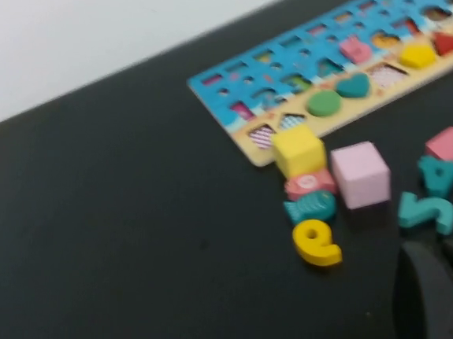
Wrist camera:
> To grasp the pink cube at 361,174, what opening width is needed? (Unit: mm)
Roughly 43 mm.
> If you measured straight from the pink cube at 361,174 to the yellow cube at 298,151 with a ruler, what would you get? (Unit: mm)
Straight line: 61 mm.
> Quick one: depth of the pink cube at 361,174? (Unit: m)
0.375 m, roughly.
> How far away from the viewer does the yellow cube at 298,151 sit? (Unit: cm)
The yellow cube at 298,151 sits about 41.1 cm away.
